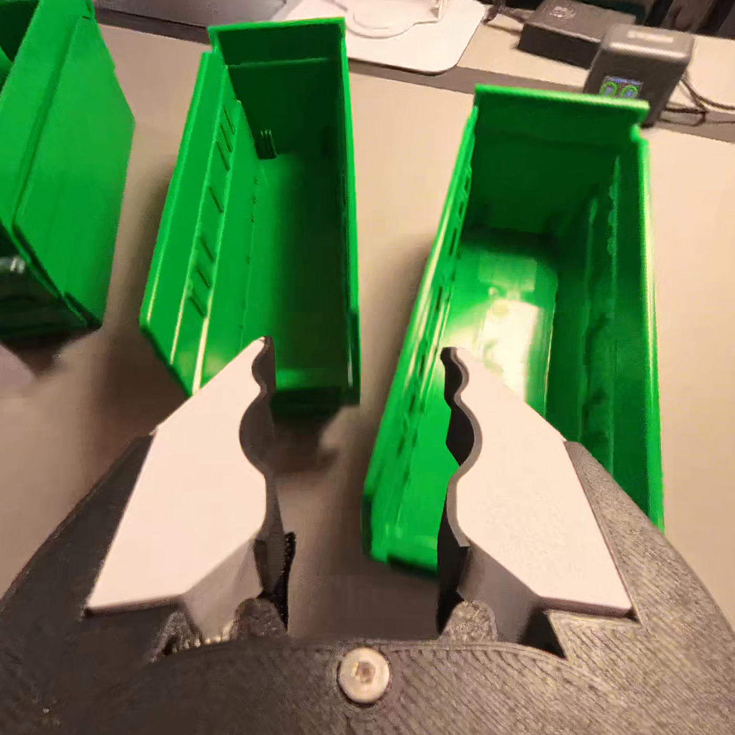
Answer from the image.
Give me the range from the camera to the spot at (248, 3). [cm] 57.1 cm
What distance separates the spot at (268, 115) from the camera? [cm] 38.1 cm
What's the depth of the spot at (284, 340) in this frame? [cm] 31.3 cm
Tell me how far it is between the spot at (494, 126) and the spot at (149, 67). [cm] 43.6 cm
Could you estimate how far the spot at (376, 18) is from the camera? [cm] 52.2 cm
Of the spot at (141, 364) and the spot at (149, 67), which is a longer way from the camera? the spot at (149, 67)
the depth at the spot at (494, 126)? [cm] 29.8 cm
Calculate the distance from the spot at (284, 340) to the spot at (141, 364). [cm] 10.5 cm
